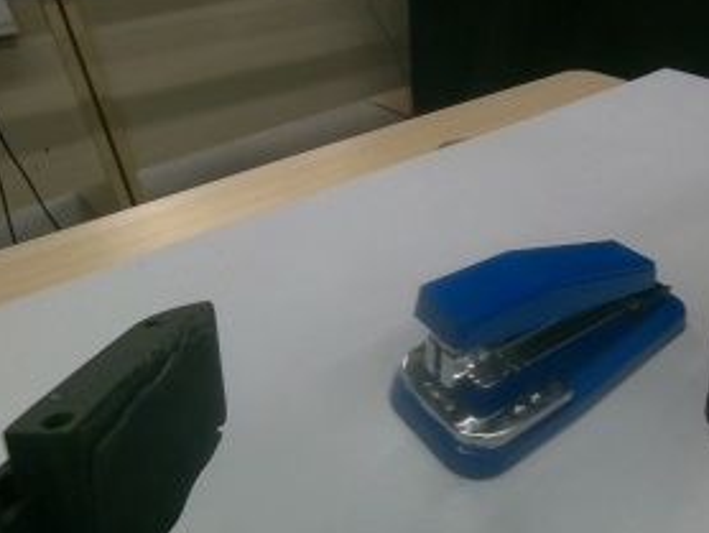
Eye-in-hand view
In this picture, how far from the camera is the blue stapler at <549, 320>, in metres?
0.195 m
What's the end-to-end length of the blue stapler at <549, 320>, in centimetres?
11.5 cm
